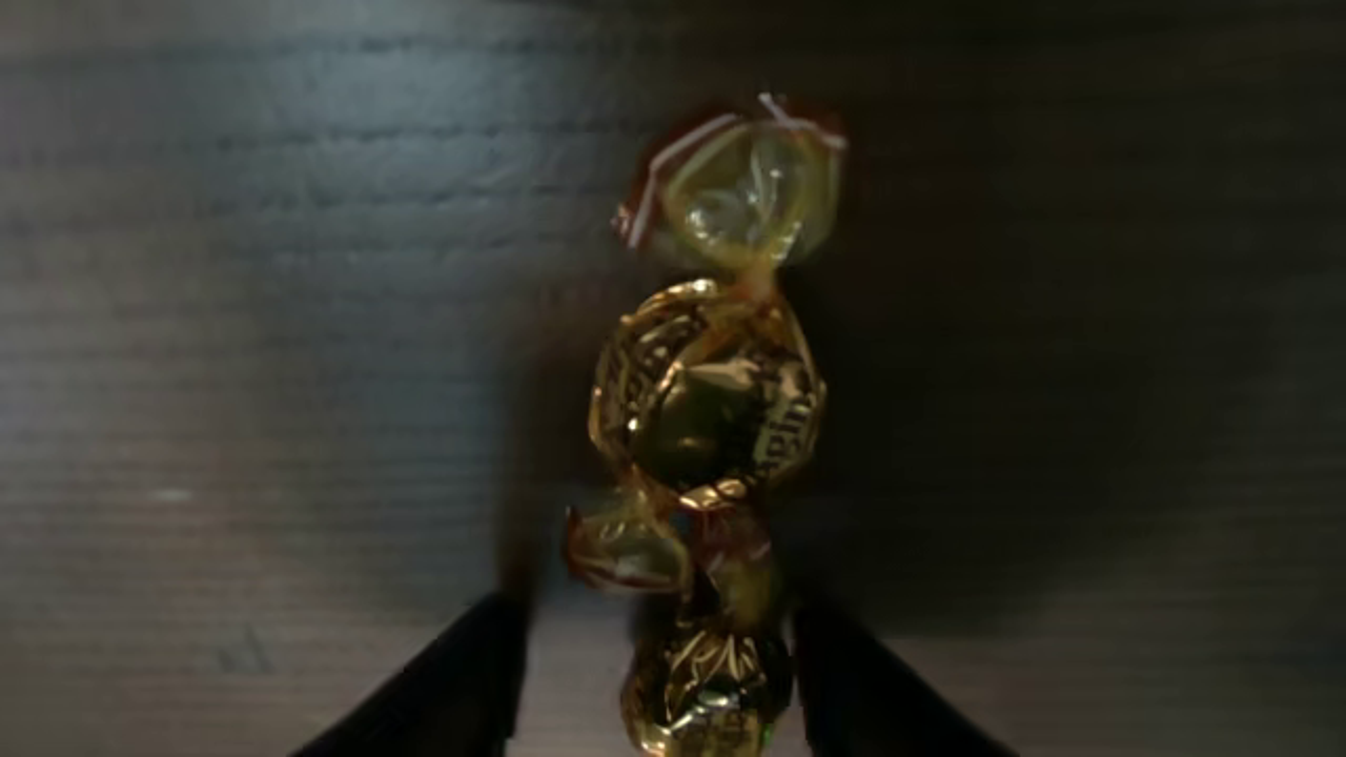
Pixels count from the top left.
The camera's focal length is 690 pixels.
Q1. Set the gripper width for the small gold foil-wrapped candy at pixel (707, 392): how wide is it? A rough figure will do.
A1. 0.02 metres

